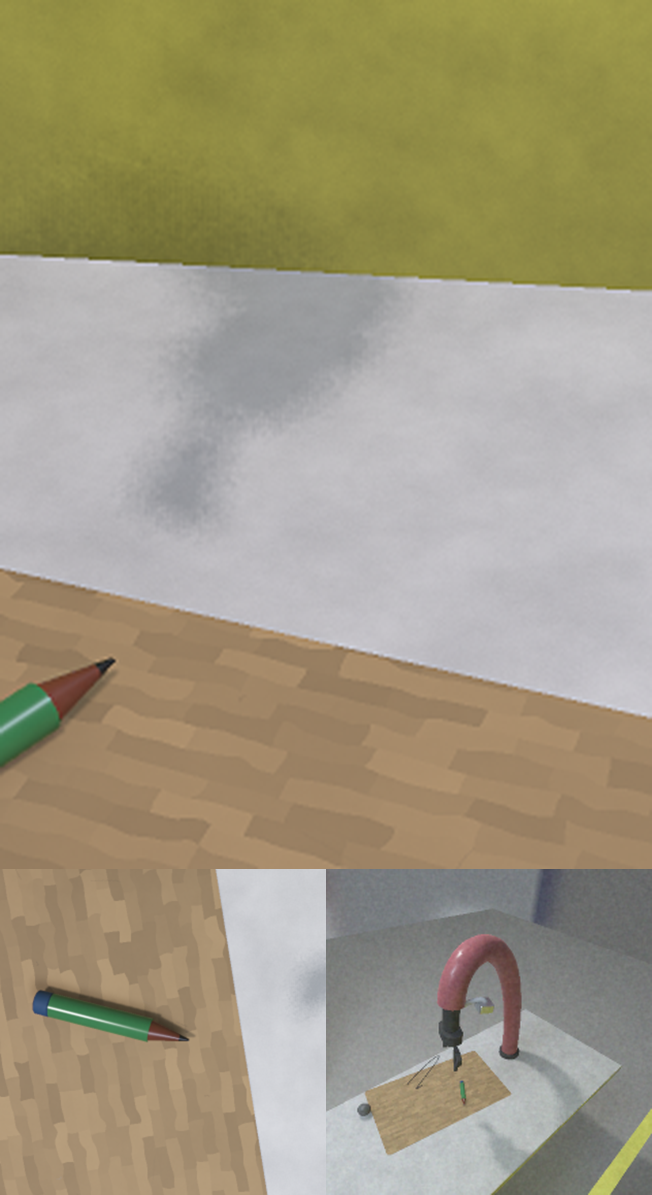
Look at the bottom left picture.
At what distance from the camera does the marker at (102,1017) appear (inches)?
16.7 in, roughly.
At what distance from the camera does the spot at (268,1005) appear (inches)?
16.8 in, roughly.
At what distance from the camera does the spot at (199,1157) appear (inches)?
17.3 in, roughly.
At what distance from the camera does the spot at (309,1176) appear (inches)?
17.0 in, roughly.
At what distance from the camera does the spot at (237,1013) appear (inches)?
16.9 in, roughly.
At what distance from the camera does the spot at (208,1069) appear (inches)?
17.1 in, roughly.
